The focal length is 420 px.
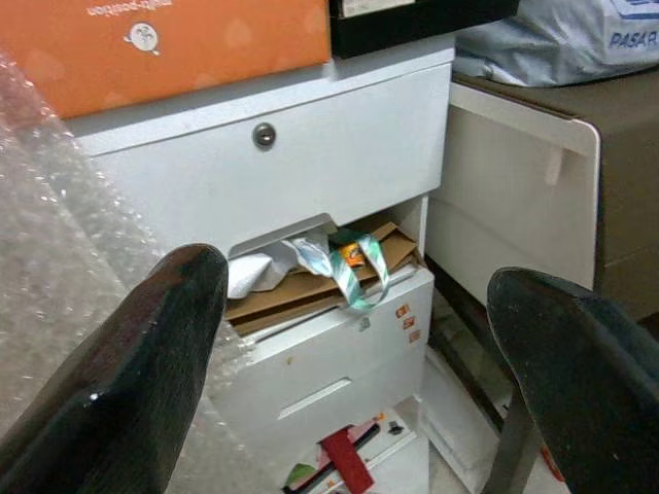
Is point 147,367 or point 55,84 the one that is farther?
point 55,84

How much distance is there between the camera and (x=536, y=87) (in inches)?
17.14

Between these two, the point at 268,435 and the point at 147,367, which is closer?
the point at 147,367

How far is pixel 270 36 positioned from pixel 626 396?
0.327 meters

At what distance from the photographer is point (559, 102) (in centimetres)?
36.8

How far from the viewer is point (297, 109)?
367 mm

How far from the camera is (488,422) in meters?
0.683

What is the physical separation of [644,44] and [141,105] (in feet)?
1.570

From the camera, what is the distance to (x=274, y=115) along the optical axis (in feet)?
1.180

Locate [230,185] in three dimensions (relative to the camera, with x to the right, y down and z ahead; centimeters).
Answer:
(-9.1, -5.5, 37.5)

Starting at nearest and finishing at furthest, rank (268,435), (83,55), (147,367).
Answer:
(147,367) → (83,55) → (268,435)

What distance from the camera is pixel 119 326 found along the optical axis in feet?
0.214

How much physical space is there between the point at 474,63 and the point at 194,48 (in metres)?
0.323

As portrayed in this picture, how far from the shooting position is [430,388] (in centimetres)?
79.7

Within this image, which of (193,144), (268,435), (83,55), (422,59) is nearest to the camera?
(83,55)

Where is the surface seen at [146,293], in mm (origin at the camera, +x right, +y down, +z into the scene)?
(-32, 8, 72)

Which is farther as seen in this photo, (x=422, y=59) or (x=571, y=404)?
(x=422, y=59)

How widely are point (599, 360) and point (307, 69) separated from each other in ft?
1.111

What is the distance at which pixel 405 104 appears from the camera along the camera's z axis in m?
0.423

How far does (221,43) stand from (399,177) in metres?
0.238

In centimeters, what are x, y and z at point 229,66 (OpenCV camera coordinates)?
(-7.7, -13.6, 31.3)

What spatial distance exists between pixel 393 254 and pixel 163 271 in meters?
0.479

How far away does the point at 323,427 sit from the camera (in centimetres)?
68.3
